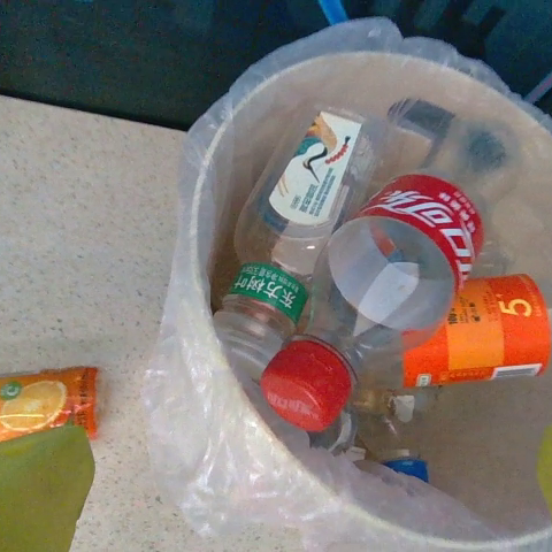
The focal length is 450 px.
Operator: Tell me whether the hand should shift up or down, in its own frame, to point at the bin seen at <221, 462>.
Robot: down
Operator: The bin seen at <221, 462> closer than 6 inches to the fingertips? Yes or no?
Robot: yes
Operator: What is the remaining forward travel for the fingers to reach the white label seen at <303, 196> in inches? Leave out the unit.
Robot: 6.2
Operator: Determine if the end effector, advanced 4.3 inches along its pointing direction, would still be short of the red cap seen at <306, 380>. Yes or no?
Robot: no
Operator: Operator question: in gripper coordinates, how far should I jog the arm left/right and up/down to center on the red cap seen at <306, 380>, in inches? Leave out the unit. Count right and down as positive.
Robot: -0.1, 0.9
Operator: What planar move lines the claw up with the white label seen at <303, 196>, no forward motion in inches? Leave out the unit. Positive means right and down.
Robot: -0.2, -0.3
